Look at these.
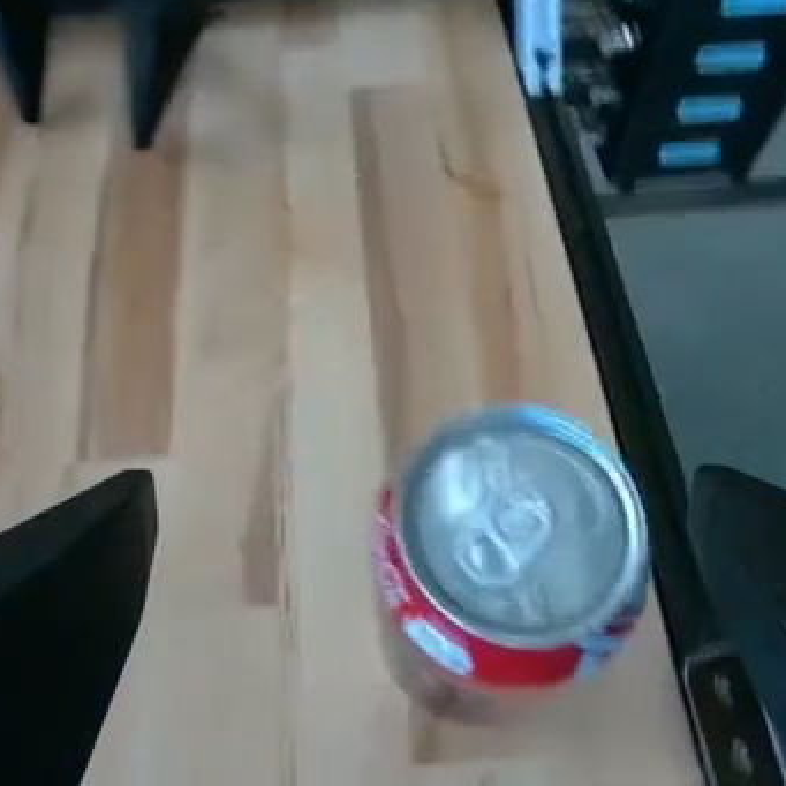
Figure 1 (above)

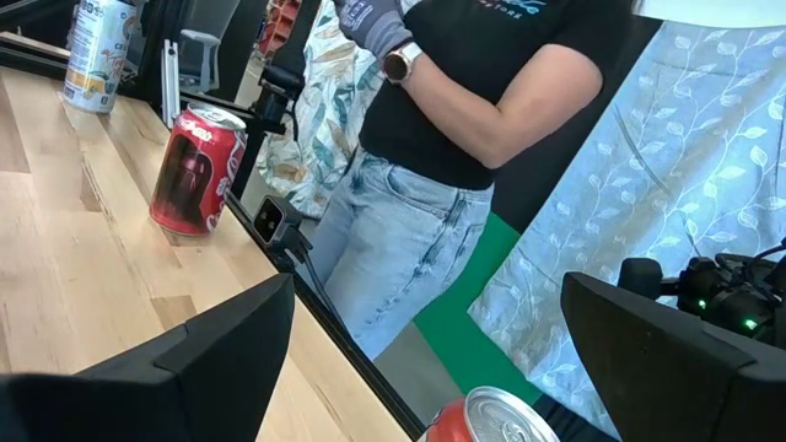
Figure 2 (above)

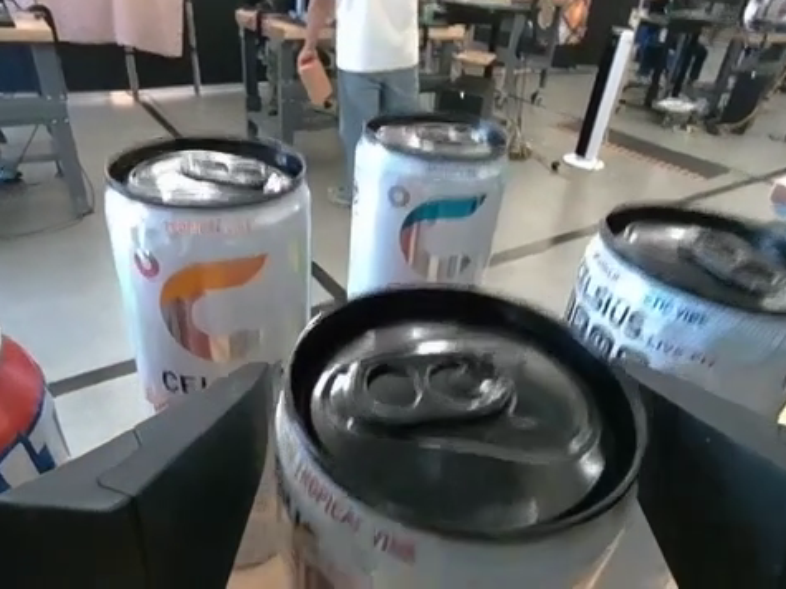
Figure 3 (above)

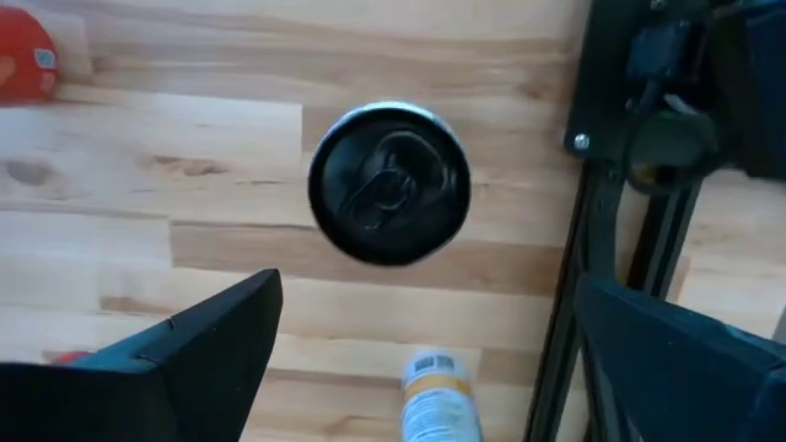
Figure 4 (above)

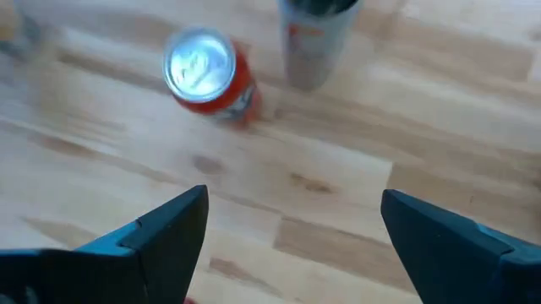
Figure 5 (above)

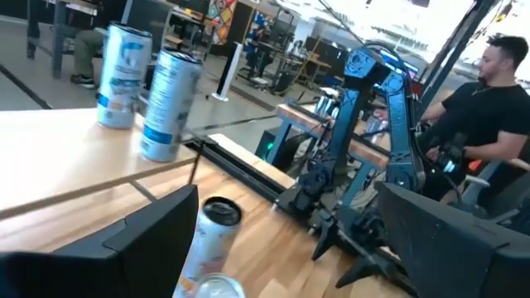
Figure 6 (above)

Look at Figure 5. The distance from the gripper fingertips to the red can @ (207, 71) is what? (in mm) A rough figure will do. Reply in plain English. The gap between the jaw tips and the red can @ (207, 71) is about 132 mm.
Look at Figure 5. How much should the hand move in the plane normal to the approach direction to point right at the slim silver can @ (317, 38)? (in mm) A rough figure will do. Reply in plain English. Lining the jaws up with the slim silver can @ (317, 38) requires a translation of 18 mm right and 63 mm up.
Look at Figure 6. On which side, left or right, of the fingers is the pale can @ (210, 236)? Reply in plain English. With the gripper as reference, the pale can @ (210, 236) sits to the left.
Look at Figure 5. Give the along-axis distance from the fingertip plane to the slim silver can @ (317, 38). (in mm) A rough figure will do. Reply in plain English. Moving straight along its axis, the tool tip reaches the level of the slim silver can @ (317, 38) after 108 mm.
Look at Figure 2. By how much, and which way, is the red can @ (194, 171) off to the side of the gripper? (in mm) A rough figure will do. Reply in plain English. Laterally, the red can @ (194, 171) lies away from the gripper tips by 202 mm left.
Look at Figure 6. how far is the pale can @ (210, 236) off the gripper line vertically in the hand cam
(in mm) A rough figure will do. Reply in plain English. In the end effector frame, the vertical misalignment between the approach axis and the pale can @ (210, 236) is 153 mm down.
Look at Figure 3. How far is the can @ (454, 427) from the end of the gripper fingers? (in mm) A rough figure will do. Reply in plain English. Measured at the fingertips, my distance to the can @ (454, 427) is 24 mm.
